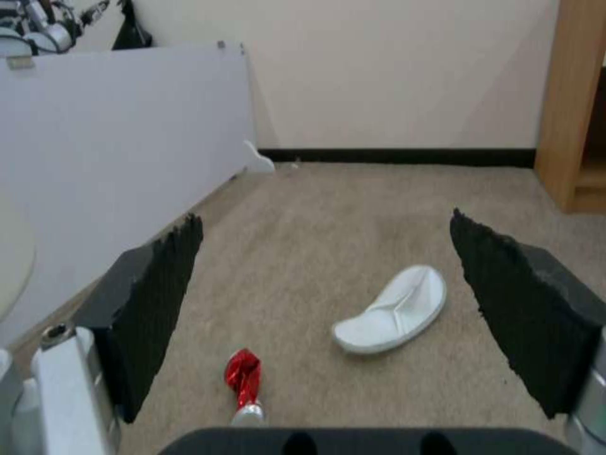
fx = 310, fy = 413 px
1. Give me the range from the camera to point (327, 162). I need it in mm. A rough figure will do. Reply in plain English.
Point (327, 162) sits about 1364 millimeters away.
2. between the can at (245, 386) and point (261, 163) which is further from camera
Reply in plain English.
That would be point (261, 163).
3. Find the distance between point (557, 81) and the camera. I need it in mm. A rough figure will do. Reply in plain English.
Roughly 900 millimeters from the viewpoint.
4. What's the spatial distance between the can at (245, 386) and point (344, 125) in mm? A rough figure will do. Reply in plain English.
They're about 1003 millimeters apart.
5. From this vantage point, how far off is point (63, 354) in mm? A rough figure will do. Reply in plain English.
Close to 66 millimeters.
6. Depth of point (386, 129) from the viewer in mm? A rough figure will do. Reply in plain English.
1230 millimeters from the camera.
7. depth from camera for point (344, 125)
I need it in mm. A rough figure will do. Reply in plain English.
Roughly 1290 millimeters from the viewpoint.
